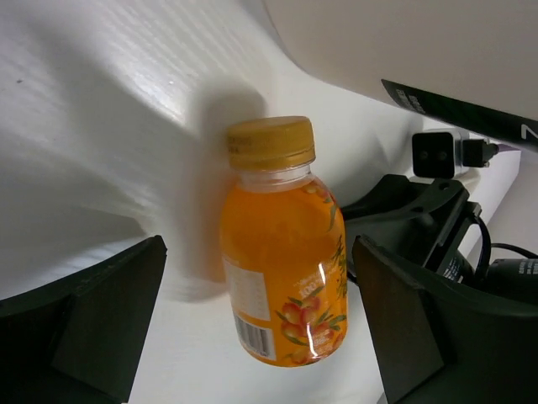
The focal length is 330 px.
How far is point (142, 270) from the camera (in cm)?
12.3
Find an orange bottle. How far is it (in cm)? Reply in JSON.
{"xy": [282, 239], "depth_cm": 14.3}
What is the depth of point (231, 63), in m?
0.145
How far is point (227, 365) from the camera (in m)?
0.252
